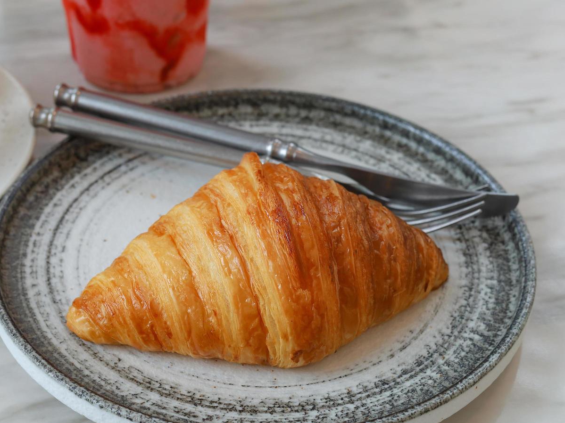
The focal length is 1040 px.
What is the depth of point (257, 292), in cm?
41.9
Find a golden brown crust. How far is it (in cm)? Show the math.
Location: (260, 272)
Edges: (72, 305), (435, 247)
Size in the image = sqrt((435 - 72)**2 + (305 - 247)**2) = 368 px
True size ~ 15.0 cm
Distance from the camera = focal length * true size / size in the image = 1040 * 15.0 / 368 = 42.4 cm
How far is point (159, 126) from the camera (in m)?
0.511
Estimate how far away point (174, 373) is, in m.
0.420
